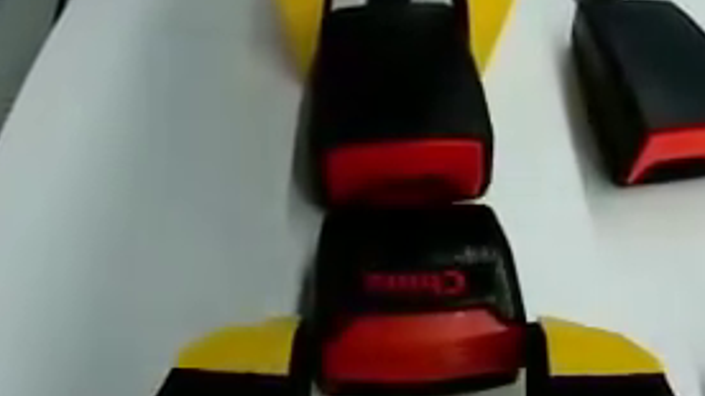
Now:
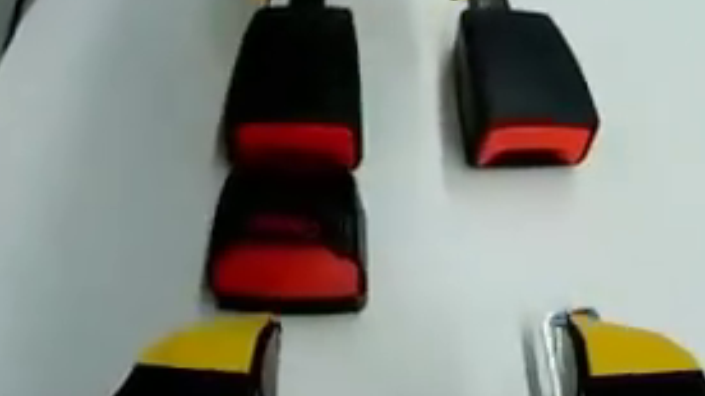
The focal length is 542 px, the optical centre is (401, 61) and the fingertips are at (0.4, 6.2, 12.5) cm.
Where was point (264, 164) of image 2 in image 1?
[368, 198]
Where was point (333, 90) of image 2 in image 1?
[442, 98]
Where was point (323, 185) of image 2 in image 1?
[452, 220]
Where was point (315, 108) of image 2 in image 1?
[422, 122]
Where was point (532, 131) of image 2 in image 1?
[690, 136]
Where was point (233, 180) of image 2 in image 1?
[330, 223]
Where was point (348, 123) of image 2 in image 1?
[473, 135]
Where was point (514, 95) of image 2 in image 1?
[662, 96]
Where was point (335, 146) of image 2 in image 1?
[459, 166]
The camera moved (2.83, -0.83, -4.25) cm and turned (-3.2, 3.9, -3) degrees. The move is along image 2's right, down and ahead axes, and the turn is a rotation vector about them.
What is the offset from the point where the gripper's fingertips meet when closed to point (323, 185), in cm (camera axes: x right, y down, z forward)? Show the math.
In image 1: (452, 220)
Lens distortion: small
With the camera's turn undone = (452, 220) rotated by (3.2, -3.9, 3) degrees = (407, 189)
Shift in x = 407 − 323 = 84 px
Pixels from centre = 407 − 401 = 6 px
Depth = (focal length × move right − pixels from centre × move ahead) ÷ shift = (542 × 2.83 − 6 × (-4.25)) ÷ 84 = (1533.86 − (-25.5)) ÷ 84 = 1559.36 ÷ 84 = 18.6 cm
Right of the camera ≈ -2.8 cm
Down from the camera ≈ 4.4 cm
Offset = (right, down, depth) − fingertips = (-2.8, 4.4, 18.6) − (0.4, 6.2, 12.5) = (-3.2, -1.8, 6.1) cm
If I closed now, would that point be between the fingertips? no
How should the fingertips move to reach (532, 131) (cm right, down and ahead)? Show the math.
In image 1: (690, 136)
Lens distortion: too large to triangulate
Estimated depth ≈ 19.9 cm
Right of the camera ≈ 4.9 cm
Down from the camera ≈ 2.7 cm
Offset = (right, down, depth) − fingertips = (4.9, 2.7, 19.9) − (0.4, 6.2, 12.5) = (4.5, -3.5, 7.4) cm
If I closed now, would that point be between the fingertips? no
